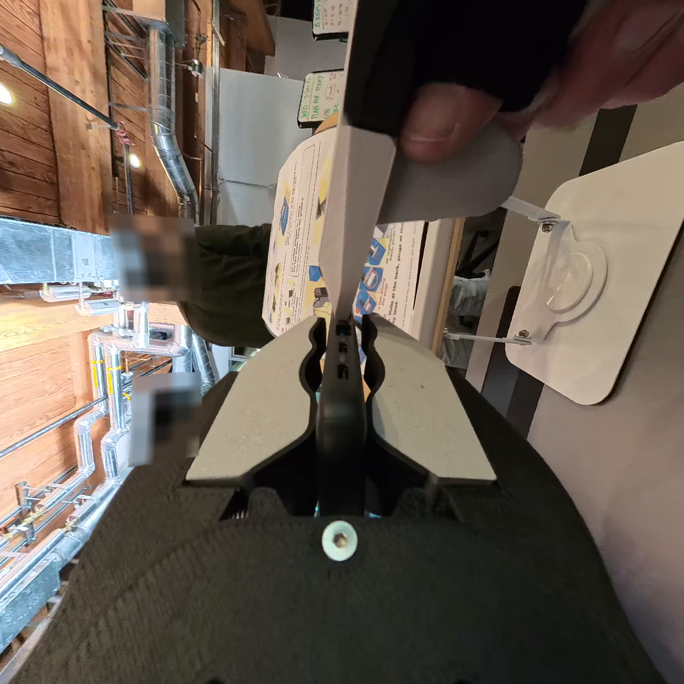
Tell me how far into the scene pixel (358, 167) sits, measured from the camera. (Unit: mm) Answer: 78 millimetres
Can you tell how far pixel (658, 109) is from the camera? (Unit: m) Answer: 0.25 metres
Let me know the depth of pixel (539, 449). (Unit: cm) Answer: 33 centimetres
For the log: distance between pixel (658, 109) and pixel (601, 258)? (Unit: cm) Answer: 13 centimetres
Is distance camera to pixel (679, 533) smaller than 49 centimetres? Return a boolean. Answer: true
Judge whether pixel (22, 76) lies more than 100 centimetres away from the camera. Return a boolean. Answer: true
